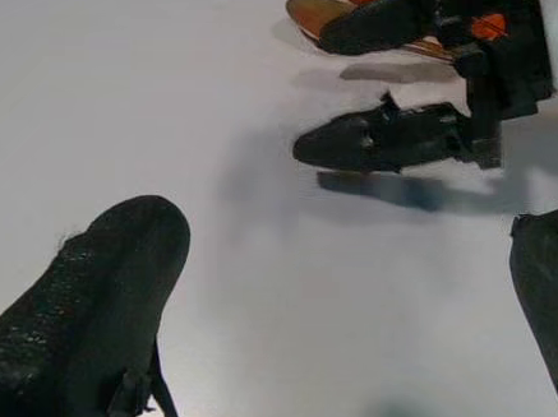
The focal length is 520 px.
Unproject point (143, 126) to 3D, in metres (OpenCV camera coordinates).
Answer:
(-0.075, -0.046, 0.295)

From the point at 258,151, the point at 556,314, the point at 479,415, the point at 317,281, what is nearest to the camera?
the point at 556,314

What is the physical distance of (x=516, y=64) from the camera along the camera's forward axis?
190 mm

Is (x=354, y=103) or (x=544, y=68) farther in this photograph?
(x=354, y=103)

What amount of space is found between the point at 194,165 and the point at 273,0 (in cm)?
14.8

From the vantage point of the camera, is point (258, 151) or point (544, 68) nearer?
point (544, 68)

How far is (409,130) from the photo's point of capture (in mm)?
211

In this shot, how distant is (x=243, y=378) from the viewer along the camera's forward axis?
0.662ft

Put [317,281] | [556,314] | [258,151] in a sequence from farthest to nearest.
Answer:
[258,151] → [317,281] → [556,314]

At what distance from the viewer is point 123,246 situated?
79 millimetres

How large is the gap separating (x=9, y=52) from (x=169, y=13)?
0.11 m

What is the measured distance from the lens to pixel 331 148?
0.23 m

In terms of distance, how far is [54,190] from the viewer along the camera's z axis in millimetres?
277

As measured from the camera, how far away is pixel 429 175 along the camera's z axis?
0.24 meters

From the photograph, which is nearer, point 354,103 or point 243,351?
point 243,351

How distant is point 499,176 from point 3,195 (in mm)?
251

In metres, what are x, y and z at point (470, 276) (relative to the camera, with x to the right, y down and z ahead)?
(0.078, 0.027, 0.209)

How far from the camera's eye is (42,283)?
0.07 meters

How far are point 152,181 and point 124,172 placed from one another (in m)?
0.02

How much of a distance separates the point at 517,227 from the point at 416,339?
0.362 feet

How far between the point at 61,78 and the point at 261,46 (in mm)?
129

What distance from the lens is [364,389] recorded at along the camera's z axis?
0.628ft

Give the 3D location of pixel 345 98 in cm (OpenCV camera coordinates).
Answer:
(3.7, -6.0, 28.0)
